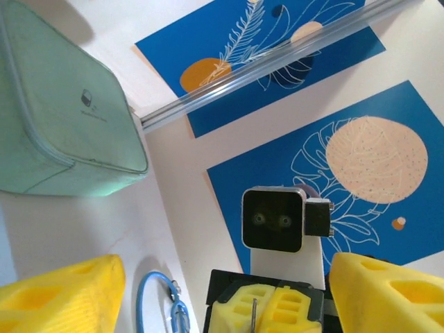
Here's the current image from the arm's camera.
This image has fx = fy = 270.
How far forward of the tool tip is the pale green case at (55, 118), along the tool axis?
A: 35 inches B: 9 inches C: 68 inches D: 18 inches
-> B
Are you pointing at the key at (254, 314) closely enough that the miss is under 0.67 inches?
A: No B: Yes
-> A
How far left or right should I steer the arm to line up with the pale green case at (55, 118)?
A: 8 inches left B: 8 inches right
-> A
